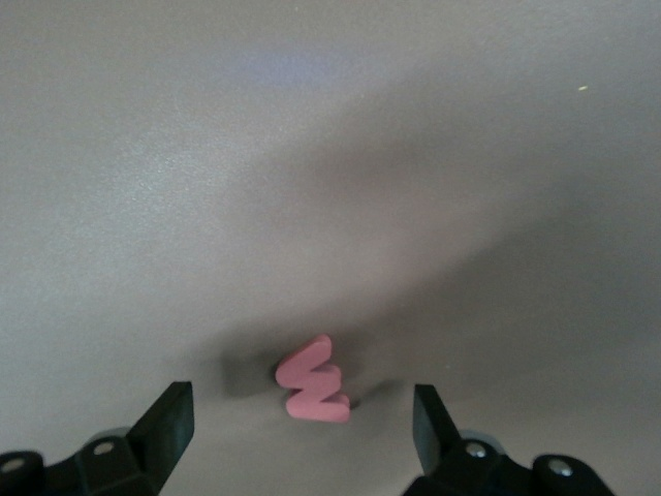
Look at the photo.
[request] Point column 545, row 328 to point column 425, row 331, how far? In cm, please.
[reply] 4.7 cm
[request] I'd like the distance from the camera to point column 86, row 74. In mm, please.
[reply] 145 mm
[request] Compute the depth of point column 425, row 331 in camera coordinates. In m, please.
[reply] 0.159 m
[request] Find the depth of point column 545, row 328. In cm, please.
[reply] 15.6 cm
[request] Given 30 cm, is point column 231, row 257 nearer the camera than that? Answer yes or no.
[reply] yes
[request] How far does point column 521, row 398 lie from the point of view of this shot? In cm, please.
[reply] 16.3 cm
